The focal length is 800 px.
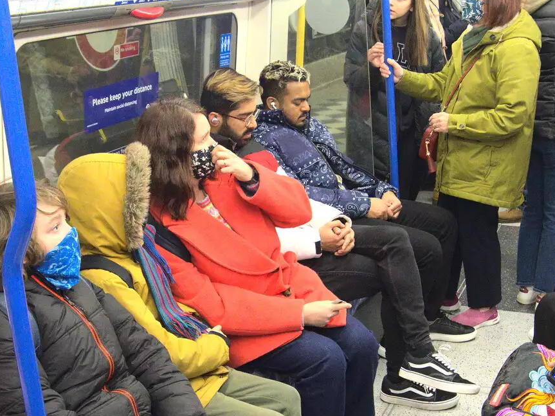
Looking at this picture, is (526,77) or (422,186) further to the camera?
(422,186)

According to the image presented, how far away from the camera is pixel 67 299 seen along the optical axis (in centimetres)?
230

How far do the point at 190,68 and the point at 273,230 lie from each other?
5.06 ft

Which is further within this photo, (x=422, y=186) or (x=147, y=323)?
(x=422, y=186)

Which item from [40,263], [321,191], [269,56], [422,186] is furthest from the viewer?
[422,186]

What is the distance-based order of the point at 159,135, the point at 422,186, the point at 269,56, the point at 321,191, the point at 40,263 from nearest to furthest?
the point at 40,263, the point at 159,135, the point at 321,191, the point at 269,56, the point at 422,186

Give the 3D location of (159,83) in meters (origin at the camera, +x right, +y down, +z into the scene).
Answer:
(-0.61, -0.65, 4.20)

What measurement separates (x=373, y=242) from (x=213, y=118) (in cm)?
92

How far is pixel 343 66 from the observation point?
4742 mm

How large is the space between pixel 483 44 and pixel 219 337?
228cm

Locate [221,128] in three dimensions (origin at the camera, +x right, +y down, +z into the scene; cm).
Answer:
(-26, -36, 368)

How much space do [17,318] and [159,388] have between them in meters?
0.84

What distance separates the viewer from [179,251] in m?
2.98

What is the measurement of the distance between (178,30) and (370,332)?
6.56ft

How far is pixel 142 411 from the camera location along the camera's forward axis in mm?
2375

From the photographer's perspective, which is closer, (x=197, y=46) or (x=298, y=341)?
(x=298, y=341)

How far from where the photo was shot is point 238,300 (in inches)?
115

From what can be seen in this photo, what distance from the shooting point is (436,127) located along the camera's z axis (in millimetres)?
4238

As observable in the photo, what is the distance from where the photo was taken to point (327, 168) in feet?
13.1

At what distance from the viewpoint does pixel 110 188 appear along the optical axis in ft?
8.69

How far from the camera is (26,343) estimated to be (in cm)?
172

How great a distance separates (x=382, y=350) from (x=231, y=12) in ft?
6.85

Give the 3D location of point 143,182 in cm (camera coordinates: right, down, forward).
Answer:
(-44, -8, 264)
